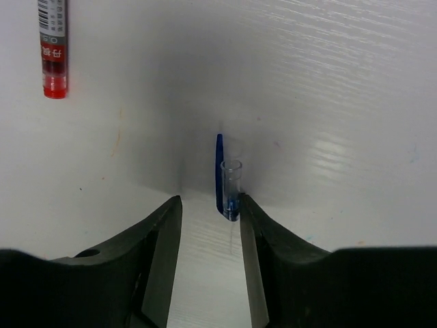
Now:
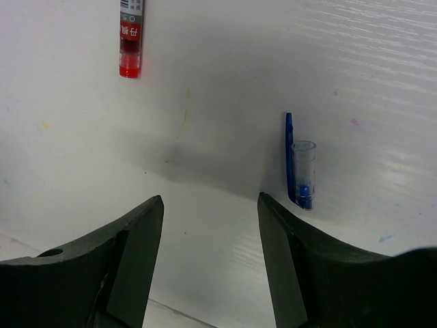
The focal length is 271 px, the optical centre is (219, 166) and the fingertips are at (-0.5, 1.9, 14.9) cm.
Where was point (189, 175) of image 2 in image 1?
[127, 190]
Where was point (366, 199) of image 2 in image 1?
[288, 208]
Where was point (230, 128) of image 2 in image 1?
[164, 146]
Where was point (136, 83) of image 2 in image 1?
[63, 103]
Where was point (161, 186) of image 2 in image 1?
[98, 202]
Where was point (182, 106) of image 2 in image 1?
[115, 126]
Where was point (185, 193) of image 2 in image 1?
[124, 206]
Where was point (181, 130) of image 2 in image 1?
[115, 148]
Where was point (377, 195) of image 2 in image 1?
[297, 204]
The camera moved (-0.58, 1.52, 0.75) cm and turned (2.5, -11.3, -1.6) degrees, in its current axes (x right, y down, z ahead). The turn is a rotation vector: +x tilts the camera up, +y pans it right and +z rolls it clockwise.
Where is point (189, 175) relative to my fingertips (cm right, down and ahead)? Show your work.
Match in image 1: (127, 190)
Lens distortion: small
With the camera's turn undone = (127, 190) rotated by (-2.5, 11.3, 1.6) degrees = (183, 199)
Disparity in y = 199 − 175 = 24 px
Pixels from centre = 199 − 166 = 33 px
Depth = (focal length × move down − pixels from centre × move ahead) / disparity = (271 × 1.52 − 33 × 0.75) / 24 = (411.92 − 24.75) / 24 = 387.17 / 24 = 16.1 cm
Right of the camera = (x − centre x) × depth / focal length = (189 − 219) × 16.1 / 271 = -1.8 cm
Down from the camera = (y − centre y) × depth / focal length = (175 − 166) × 16.1 / 271 = 0.5 cm
From the fingertips = (right, down, depth) − fingertips = (-1.8, 0.5, 16.1) − (-0.5, 1.9, 14.9) = (-1.3, -1.4, 1.2) cm
Between the fingers? no
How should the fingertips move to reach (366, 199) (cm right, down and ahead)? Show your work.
Match in image 1: (288, 208)
Lens distortion: small
With the camera's turn undone = (288, 208) rotated by (-2.5, 11.3, 1.6) degrees = (348, 227)
Disparity in y = 227 − 199 = 28 px
Pixels from centre = 227 − 166 = 61 px
Depth = (focal length × move down − pixels from centre × move ahead) / disparity = (271 × 1.52 − 61 × 0.75) / 28 = (411.92 − 45.75) / 28 = 366.17 / 28 = 13.1 cm
Right of the camera = (x − centre x) × depth / focal length = (366 − 219) × 13.1 / 271 = 7.1 cm
Down from the camera = (y − centre y) × depth / focal length = (199 − 166) × 13.1 / 271 = 1.6 cm
From the fingertips = (right, down, depth) − fingertips = (7.1, 1.6, 13.1) − (-0.5, 1.9, 14.9) = (7.6, -0.3, -1.8) cm
Between the fingers? no
